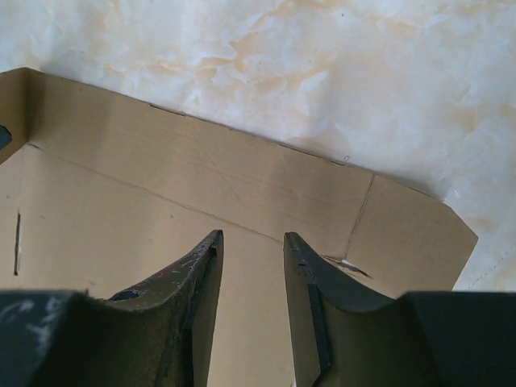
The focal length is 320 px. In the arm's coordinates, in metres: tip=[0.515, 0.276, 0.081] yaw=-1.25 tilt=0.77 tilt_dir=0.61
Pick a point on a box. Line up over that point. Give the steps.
Box: pixel (115, 181)
Spot straight below the gripper: (275, 215)
Gap right in the picture ≈ -0.122 m
Gap up in the picture ≈ 0.017 m
Picture right, in the arm's axes = (cos(yaw), sin(yaw)) = (cos(-1.25), sin(-1.25)) = (0.315, -0.949)
Picture up, in the arm's axes = (-sin(yaw), cos(yaw)) = (0.949, 0.315)
Move = gap right × picture right + gap up × picture up = -0.122 × (0.315, -0.949) + 0.017 × (0.949, 0.315) = (-0.022, 0.121) m
Goal = tip + move = (0.515, 0.276) + (-0.022, 0.121) = (0.493, 0.397) m
Length of the move = √((-0.022)² + 0.121²) = 0.123 m
Lined up to begin with (within 0.02 m)? 0.123 ≥ 0.02, so no
